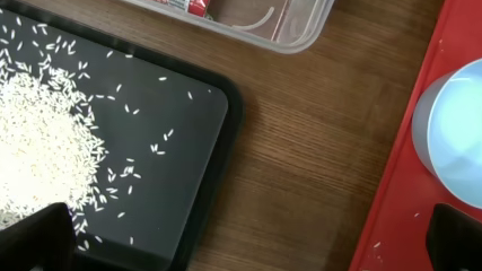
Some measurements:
In this picture, how far from the camera is the black tray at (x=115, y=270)?
292 millimetres

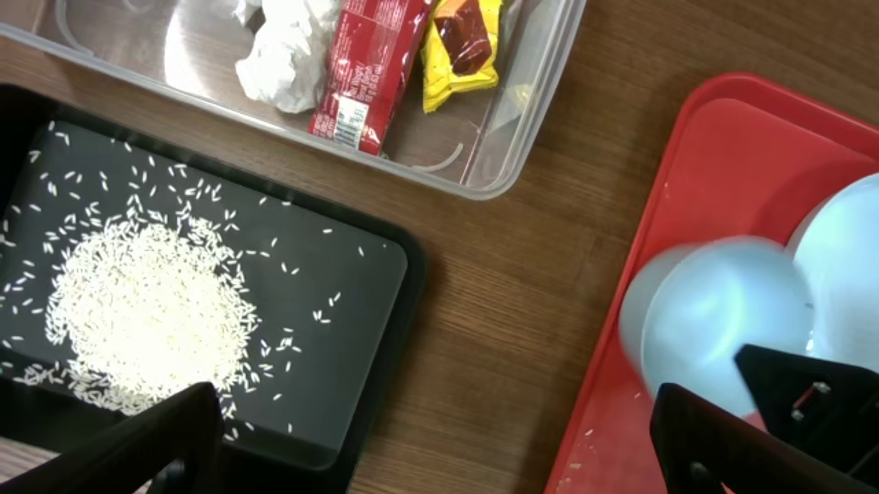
In this picture, how far from the camera is the red wrapper at (x=382, y=25)?
249 millimetres

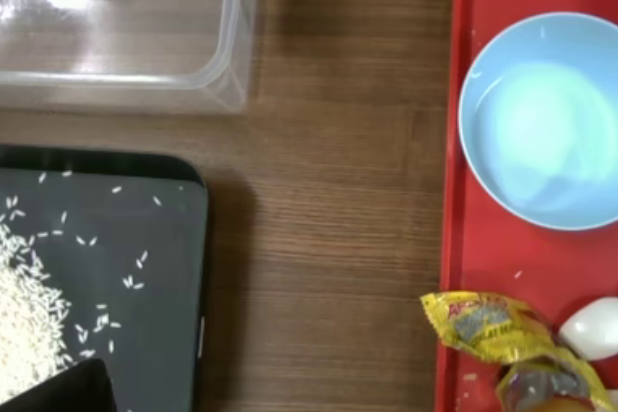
In this picture, how far from the camera is the black tray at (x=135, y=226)?
317 millimetres

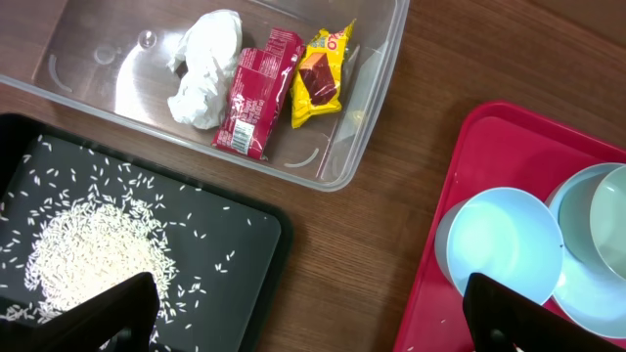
In this picture, how far from the camera is the yellow wrapper?
287 millimetres

